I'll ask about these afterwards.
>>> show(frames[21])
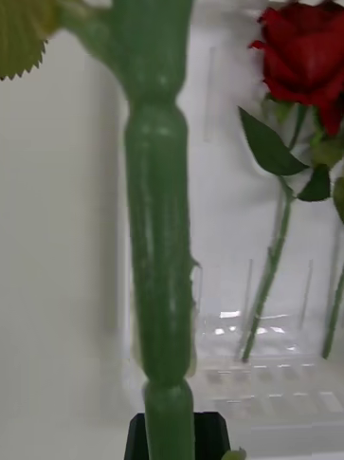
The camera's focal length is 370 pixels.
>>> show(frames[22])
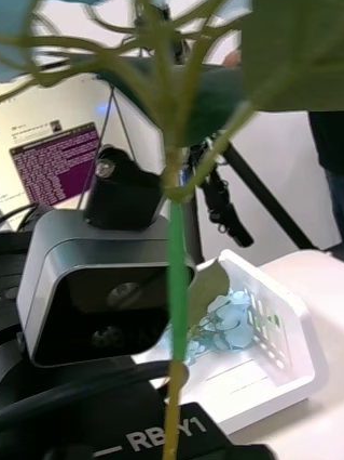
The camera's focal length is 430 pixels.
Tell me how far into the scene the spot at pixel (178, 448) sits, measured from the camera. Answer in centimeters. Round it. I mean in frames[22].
13 cm
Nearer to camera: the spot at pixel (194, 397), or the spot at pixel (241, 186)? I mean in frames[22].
the spot at pixel (194, 397)
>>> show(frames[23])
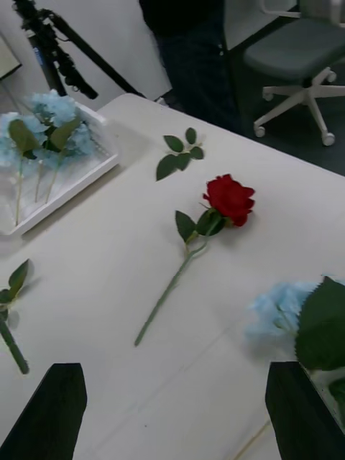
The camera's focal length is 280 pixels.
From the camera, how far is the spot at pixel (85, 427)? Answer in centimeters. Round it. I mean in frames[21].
38 cm
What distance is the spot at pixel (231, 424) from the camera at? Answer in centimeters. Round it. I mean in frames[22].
48 cm
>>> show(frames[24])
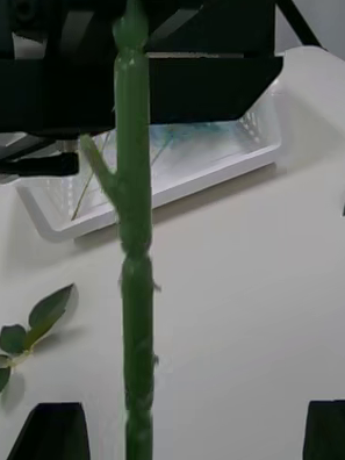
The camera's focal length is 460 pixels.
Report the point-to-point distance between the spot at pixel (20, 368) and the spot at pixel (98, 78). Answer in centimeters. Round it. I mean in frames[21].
28 cm
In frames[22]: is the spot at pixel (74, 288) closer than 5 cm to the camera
no
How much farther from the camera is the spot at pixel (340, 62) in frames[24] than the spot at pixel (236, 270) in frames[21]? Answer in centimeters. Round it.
46 cm
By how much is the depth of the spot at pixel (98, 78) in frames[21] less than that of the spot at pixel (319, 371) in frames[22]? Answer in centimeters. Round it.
20 cm
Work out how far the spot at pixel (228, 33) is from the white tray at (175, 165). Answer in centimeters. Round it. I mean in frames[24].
57 cm
